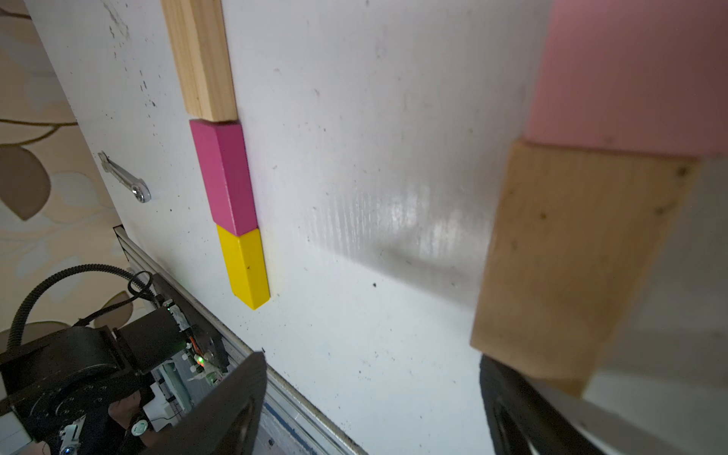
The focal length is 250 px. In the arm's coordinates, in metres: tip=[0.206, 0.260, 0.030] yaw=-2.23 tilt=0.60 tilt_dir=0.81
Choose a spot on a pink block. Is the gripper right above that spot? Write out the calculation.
Pink block: at (638, 74)
Going straight down, the gripper lands at: (399, 329)
Gap right in the image ~ 0.047 m
Gap up in the image ~ 0.090 m
Image right, in the arm's axes = (cos(yaw), sin(yaw)) = (cos(-2.23), sin(-2.23)) = (-0.612, -0.790)
Image up, in the arm's axes = (-sin(yaw), cos(yaw)) = (0.790, -0.612)
Move = gap right * image right + gap up * image up = 0.047 * (-0.612, -0.790) + 0.090 * (0.790, -0.612) = (0.042, -0.092) m
Target = tip + move = (0.206, 0.260) + (0.042, -0.092) = (0.248, 0.168) m
Distance to move = sqrt(0.042**2 + (-0.092)**2) = 0.101 m
Lined up (within 0.02 m)? 0.101 >= 0.02, so no
